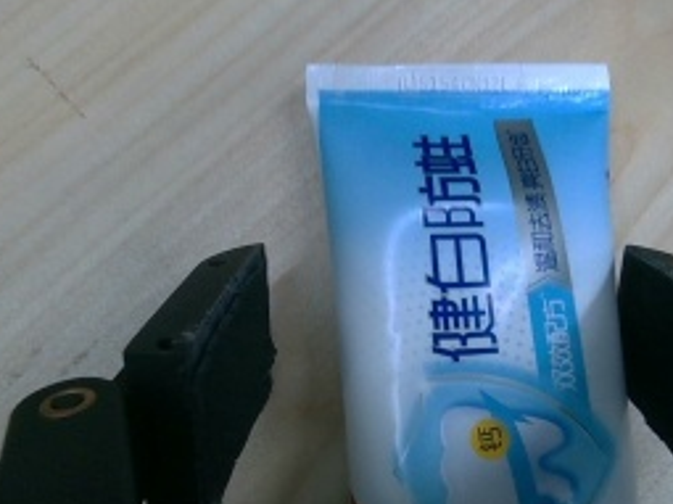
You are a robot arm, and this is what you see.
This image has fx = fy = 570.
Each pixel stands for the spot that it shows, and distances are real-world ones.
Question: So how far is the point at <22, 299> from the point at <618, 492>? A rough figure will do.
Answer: 4 inches

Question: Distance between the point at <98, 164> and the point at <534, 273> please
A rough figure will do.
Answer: 3 inches

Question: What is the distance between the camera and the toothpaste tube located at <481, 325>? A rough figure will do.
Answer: 3 inches

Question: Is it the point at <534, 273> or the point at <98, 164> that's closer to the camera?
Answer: The point at <534, 273>

